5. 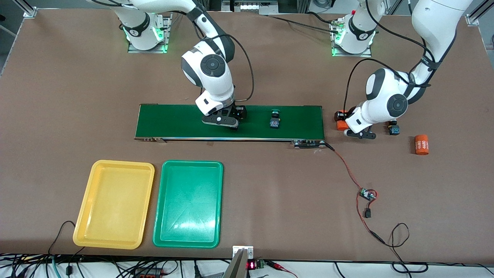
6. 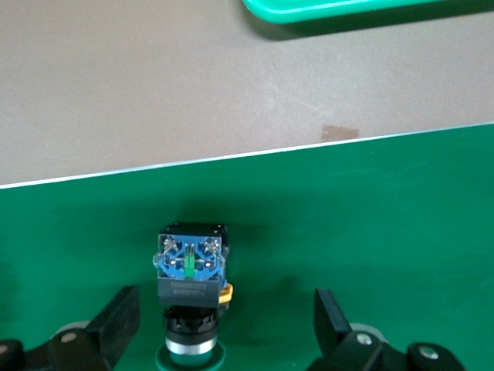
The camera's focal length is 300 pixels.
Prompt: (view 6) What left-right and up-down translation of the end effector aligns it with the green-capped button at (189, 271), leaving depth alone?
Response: 2 centimetres left / 2 centimetres up.

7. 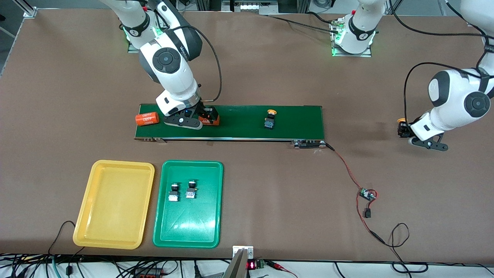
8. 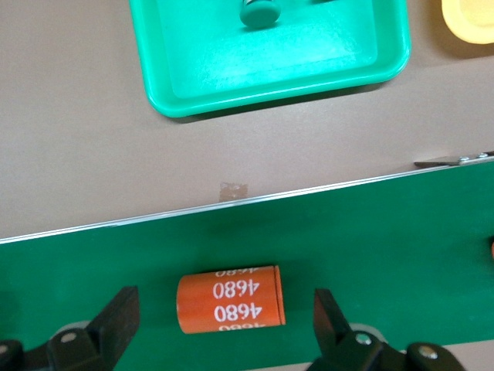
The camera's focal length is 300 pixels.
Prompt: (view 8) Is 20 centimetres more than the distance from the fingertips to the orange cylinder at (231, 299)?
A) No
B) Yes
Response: B) Yes

